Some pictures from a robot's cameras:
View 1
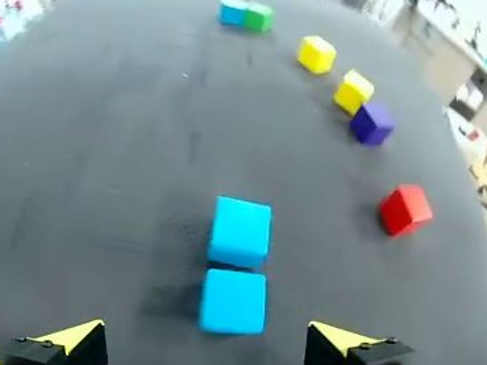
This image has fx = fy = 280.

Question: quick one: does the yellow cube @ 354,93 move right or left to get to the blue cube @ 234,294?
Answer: Left.

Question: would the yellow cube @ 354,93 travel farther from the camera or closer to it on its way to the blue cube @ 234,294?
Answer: Closer.

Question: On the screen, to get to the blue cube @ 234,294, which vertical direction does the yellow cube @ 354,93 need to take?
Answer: Down.

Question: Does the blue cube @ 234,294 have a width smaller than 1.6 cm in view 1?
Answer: No.

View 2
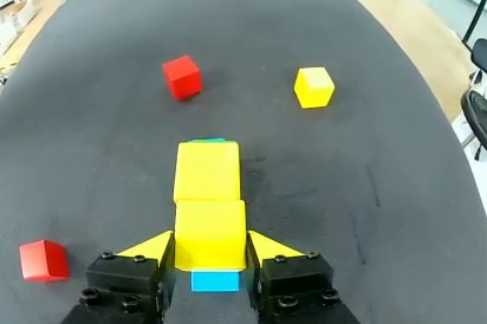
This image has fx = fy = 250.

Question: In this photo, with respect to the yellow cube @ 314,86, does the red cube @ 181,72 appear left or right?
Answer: Left.

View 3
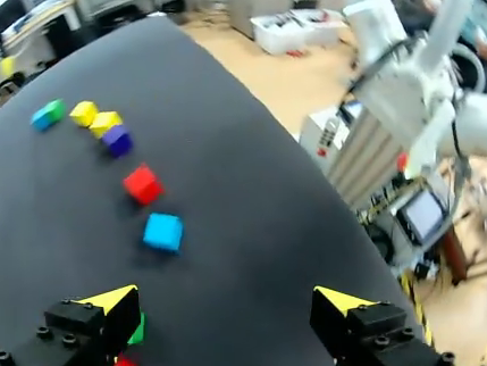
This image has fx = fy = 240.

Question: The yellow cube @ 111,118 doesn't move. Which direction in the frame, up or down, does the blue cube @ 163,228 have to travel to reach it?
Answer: Up.

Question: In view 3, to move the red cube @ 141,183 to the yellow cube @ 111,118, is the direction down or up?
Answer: Up.

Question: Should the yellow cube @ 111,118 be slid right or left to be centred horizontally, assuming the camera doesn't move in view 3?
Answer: Right.

